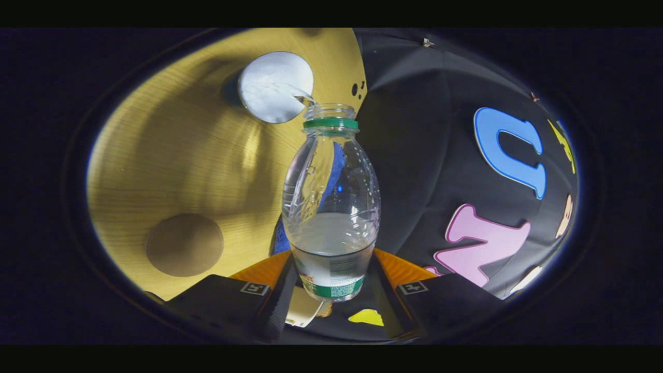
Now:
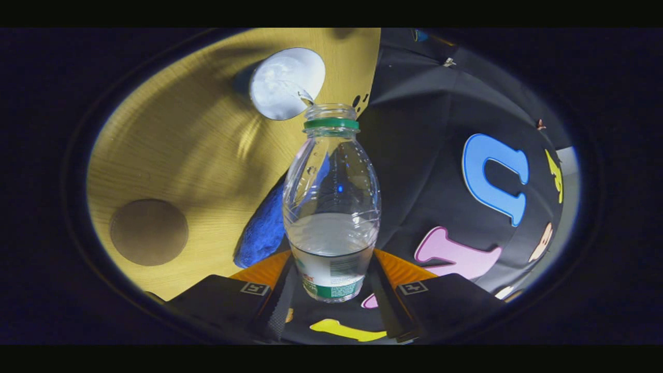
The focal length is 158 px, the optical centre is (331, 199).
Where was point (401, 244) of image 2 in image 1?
[431, 225]
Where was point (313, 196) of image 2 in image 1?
moved
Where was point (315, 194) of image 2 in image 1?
moved
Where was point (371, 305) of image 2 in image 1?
hidden
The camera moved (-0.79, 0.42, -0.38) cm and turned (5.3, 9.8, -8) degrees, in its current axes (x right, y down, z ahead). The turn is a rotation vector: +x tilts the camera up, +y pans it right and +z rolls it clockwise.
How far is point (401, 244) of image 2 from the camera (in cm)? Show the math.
Match in image 1: (431, 225)
Lens distortion: too large to triangulate
Depth ~ 39.2 cm
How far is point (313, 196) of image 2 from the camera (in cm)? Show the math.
Match in image 1: it moved, so can't triangulate
Depth ~ 9.1 cm
